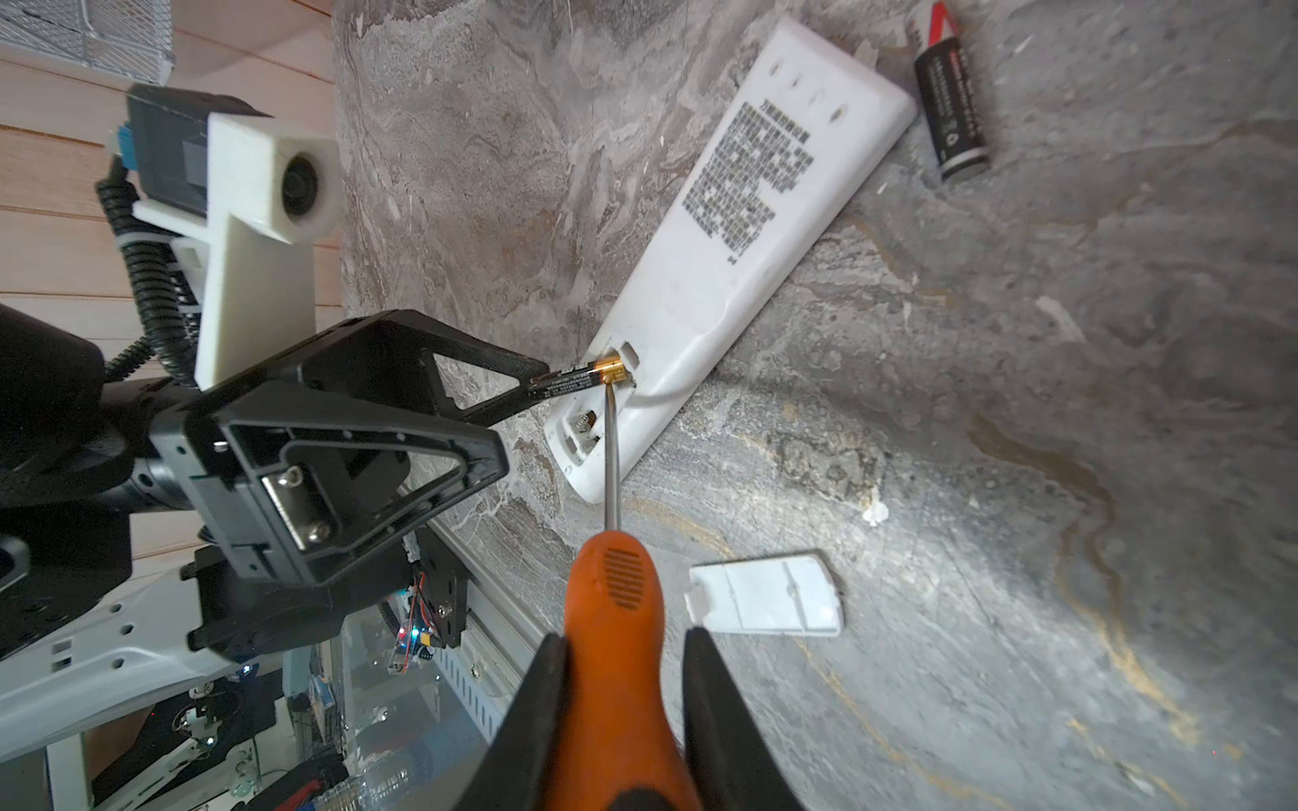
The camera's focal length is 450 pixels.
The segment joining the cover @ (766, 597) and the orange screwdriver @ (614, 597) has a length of 3.8 inches.
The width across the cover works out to 1.1 inches.
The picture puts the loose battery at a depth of 4.5 inches.
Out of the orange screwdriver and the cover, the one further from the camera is the cover.
